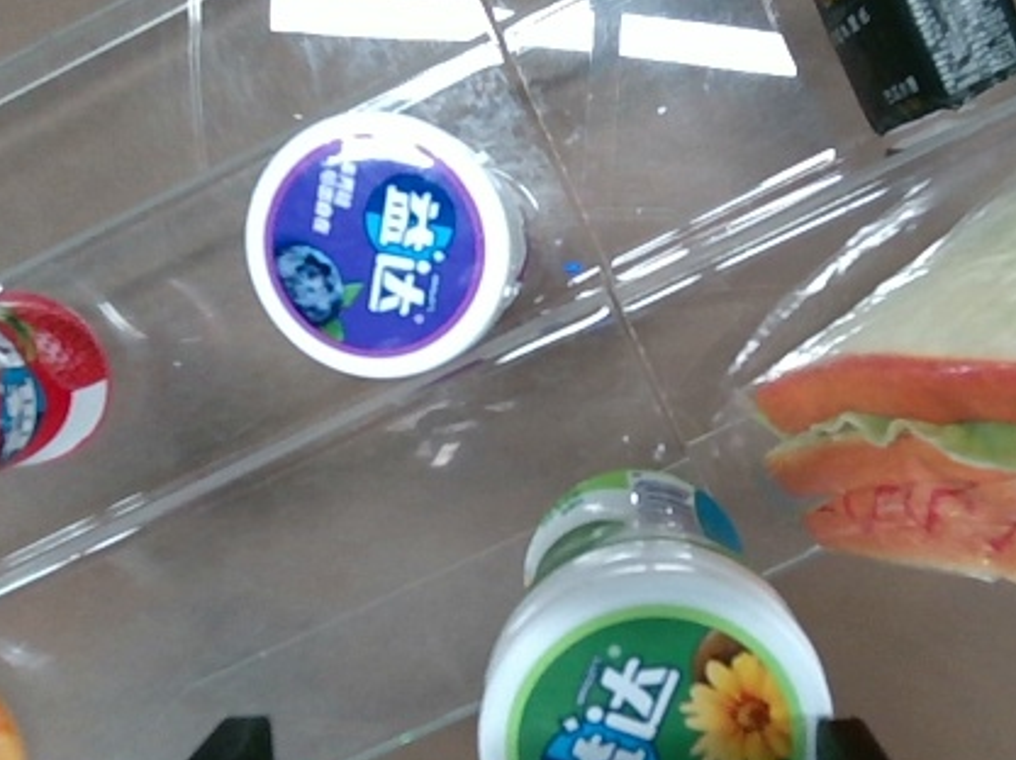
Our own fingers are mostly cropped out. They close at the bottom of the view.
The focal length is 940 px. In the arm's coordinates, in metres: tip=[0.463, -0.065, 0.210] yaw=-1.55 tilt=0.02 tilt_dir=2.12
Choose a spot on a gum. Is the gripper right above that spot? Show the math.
Gum: pixel (654, 758)
Where the gripper would land: (553, 725)
Gap right in the image ≈ 0.016 m
Gap up in the image ≈ 0.001 m
Image right, in the arm's axes = (cos(yaw), sin(yaw)) = (cos(-1.55), sin(-1.55)) = (0.021, -1.000)
Image up, in the arm's axes = (-sin(yaw), cos(yaw)) = (1.000, 0.021)
Move = gap right × image right + gap up × image up = 0.016 × (0.021, -1.000) + 0.001 × (1.000, 0.021) = (0.001, -0.016) m
Goal = tip + move = (0.463, -0.065) + (0.001, -0.016) = (0.464, -0.081) m
Length of the move = √(0.001² + (-0.016)²) = 0.016 m
Lined up (within 0.02 m)? 0.016 < 0.02, so yes
